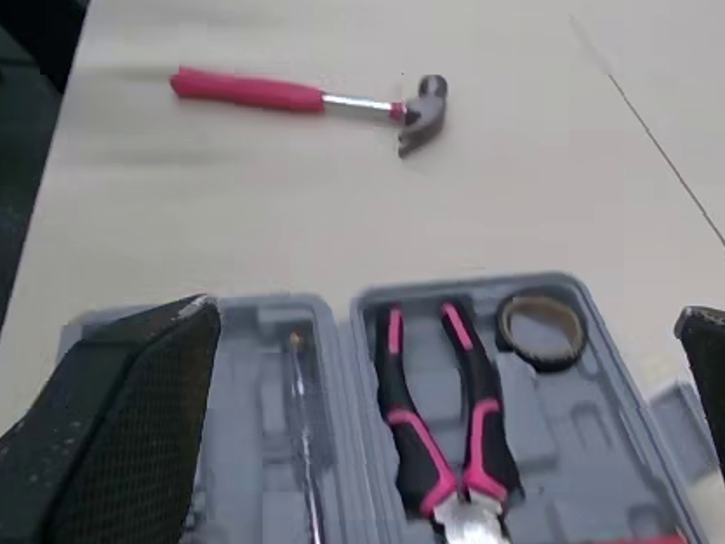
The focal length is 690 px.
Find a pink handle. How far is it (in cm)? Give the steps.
Location: (190, 82)
Edge pixels: (170, 81), (322, 99)
Span in the image = √((322 - 170)² + (99 - 81)²) = 153 px
Physical span ≈ 10.1 cm
Distance from the camera = focal length × physical span / span in the image = 690 × 10.1 / 153 = 45.5 cm
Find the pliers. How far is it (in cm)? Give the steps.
Location: (465, 504)
Edge pixels: (402, 498), (518, 474)
Span in the image = √((518 - 402)² + (498 - 474)²) = 118 px
Physical span ≈ 4.7 cm
Distance from the camera = focal length × physical span / span in the image = 690 × 4.7 / 118 = 27.5 cm
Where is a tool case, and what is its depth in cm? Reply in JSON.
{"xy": [607, 461], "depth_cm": 28.6}
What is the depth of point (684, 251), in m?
0.40
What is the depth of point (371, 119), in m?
0.47
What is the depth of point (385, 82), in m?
0.49
